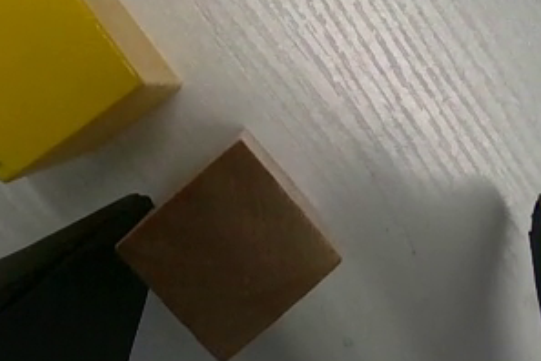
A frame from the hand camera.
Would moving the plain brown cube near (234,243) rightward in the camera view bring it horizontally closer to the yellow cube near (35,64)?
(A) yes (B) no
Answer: B
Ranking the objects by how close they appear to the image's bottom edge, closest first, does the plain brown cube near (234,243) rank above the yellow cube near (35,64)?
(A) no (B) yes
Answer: B
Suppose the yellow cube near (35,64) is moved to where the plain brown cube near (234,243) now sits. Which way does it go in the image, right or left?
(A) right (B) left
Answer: A
